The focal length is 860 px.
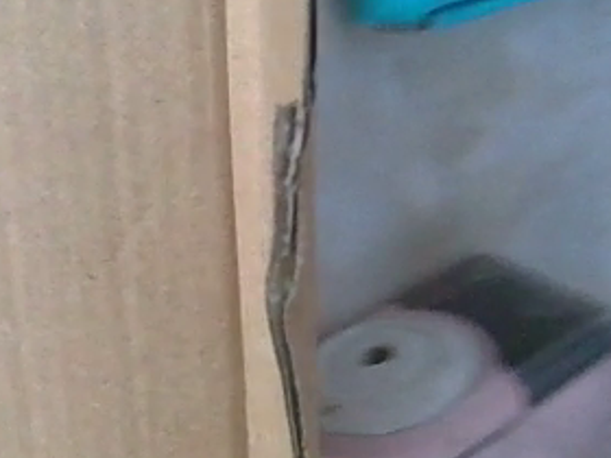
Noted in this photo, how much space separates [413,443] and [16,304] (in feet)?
0.36

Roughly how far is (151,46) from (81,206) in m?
0.02

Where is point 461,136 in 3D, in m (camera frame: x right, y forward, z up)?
(0.045, 0.248, 0.027)

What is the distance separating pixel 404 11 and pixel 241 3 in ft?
0.34

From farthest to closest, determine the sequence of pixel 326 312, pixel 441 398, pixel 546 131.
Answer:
pixel 546 131 → pixel 326 312 → pixel 441 398

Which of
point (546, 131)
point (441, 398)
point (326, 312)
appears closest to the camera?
point (441, 398)

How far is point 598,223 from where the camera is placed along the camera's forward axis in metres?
0.29

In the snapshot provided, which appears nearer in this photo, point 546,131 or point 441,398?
point 441,398

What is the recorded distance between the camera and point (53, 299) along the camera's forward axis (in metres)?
0.12

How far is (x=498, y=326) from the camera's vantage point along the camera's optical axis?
22.4cm

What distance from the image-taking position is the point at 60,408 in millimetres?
121

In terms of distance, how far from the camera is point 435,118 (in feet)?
0.79

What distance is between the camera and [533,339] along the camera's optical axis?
0.22 m

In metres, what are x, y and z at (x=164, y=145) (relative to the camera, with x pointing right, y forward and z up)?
(-0.018, 0.109, 0.011)

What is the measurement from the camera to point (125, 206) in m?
0.11

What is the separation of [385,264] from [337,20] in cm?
7.1

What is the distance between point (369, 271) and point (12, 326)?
13.9 centimetres

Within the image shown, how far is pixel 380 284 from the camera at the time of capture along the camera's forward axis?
247 millimetres

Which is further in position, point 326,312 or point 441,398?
point 326,312

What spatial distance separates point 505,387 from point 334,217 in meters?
0.06

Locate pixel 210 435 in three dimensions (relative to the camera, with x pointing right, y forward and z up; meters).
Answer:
(-0.013, 0.120, -0.029)

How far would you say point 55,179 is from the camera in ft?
0.36
